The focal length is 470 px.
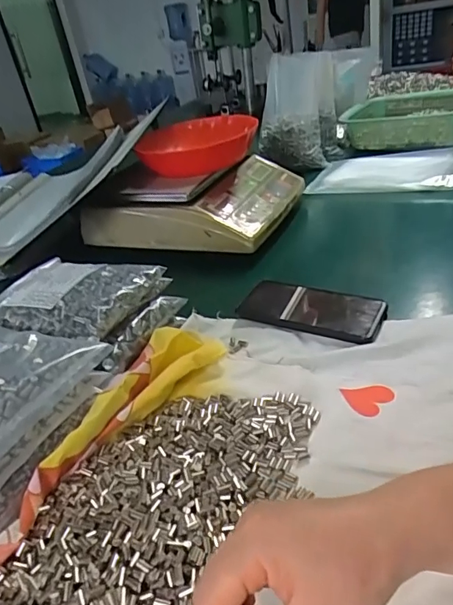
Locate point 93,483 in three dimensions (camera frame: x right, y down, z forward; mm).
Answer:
(-107, 145, 380)

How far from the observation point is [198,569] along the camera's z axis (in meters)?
0.32

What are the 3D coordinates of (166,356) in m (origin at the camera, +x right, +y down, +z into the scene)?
(-0.060, 0.054, 0.473)

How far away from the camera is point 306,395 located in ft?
1.45

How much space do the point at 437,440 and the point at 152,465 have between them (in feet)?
0.76

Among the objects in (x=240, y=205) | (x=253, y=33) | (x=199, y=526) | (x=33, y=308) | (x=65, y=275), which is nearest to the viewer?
(x=199, y=526)

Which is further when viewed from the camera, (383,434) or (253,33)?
(253,33)

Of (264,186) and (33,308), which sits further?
(264,186)

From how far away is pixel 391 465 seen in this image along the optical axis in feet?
1.20

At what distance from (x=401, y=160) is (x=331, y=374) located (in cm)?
61.0

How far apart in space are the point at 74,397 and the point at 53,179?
727 millimetres

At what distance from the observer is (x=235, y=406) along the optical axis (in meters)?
0.44

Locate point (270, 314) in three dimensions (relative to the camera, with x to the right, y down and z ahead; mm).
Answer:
(52, 14, 559)

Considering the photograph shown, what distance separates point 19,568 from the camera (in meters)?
0.33

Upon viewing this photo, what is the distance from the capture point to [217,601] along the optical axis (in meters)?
0.21

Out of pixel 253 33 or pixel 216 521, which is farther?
pixel 253 33

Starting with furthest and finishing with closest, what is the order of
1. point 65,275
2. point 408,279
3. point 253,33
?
1. point 253,33
2. point 408,279
3. point 65,275

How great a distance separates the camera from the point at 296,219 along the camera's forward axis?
852 millimetres

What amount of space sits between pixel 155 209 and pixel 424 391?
1.559ft

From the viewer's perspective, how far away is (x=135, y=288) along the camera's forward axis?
0.50 meters

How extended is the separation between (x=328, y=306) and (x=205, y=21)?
124.3cm

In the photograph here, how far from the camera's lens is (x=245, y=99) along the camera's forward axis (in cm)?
164.6

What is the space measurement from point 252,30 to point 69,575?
1.47 m
